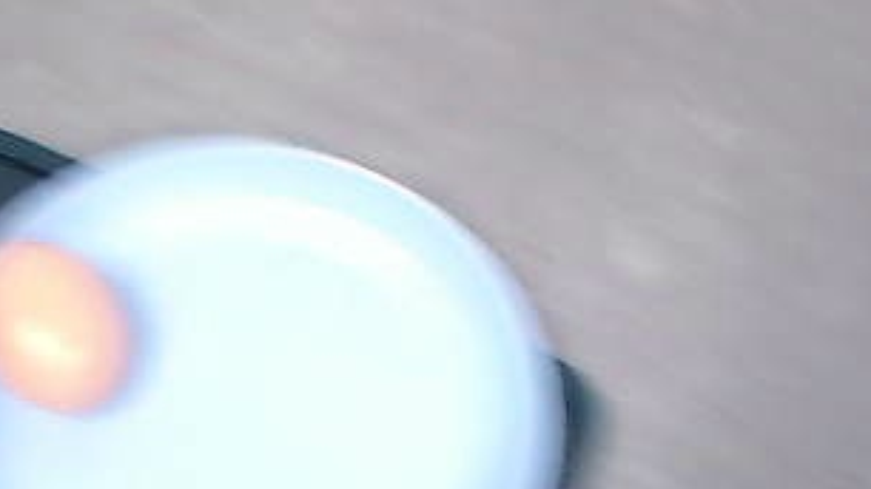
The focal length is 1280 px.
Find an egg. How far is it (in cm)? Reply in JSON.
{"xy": [49, 325], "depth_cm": 39.9}
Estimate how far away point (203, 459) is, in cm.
42.1
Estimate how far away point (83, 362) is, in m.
0.40
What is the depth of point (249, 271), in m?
0.46
